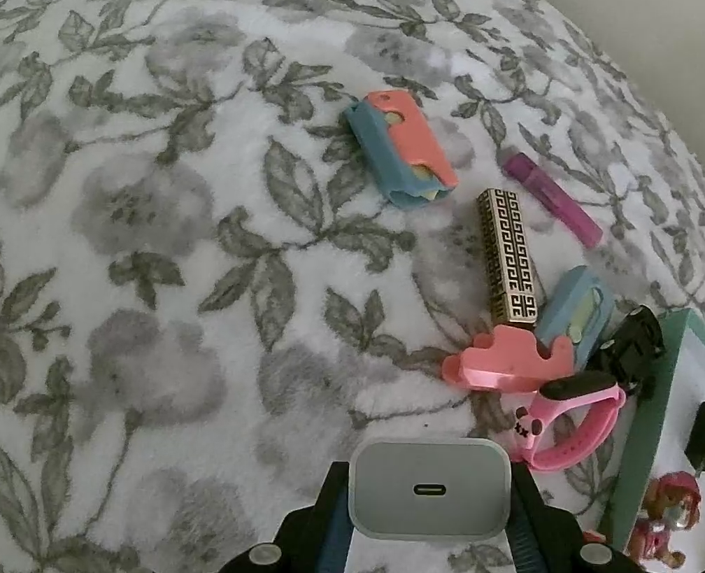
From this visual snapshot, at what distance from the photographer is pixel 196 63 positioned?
22.3 cm

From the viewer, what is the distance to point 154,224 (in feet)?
0.61

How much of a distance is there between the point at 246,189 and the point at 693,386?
0.34m

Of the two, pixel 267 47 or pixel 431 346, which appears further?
pixel 267 47

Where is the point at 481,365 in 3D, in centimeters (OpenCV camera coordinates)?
(5.8, 3.5, 18.4)

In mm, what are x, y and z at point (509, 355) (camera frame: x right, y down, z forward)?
(73, 32, 190)

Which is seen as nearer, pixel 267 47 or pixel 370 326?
pixel 370 326

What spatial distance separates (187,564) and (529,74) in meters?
0.40

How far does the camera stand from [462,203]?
0.24m

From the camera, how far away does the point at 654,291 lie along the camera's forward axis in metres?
0.27

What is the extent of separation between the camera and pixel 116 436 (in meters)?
0.15

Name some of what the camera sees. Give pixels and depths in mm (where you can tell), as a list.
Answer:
- pink watch band (574, 426)
- black toy car (630, 342): 213 mm
- white USB charger block (431, 489): 99 mm

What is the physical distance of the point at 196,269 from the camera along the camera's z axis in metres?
0.18

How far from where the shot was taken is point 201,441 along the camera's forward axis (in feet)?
0.53

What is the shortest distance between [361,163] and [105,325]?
15.0cm

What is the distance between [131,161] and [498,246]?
7.71 inches

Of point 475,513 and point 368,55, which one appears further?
point 368,55

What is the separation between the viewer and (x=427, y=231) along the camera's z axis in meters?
0.22
